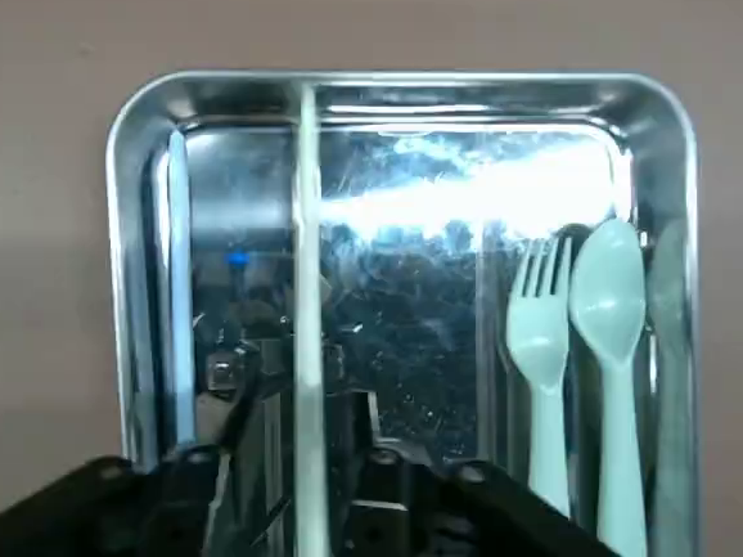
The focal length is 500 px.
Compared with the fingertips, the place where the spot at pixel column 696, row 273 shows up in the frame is higher.
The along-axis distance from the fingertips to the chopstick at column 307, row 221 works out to 2.6 centimeters.
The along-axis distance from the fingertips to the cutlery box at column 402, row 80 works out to 2.7 centimeters.
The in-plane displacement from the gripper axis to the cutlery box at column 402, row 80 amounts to 3.1 centimeters right and 10.7 centimeters up.
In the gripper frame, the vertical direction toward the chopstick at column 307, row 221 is up.
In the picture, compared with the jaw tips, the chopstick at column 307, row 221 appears higher.
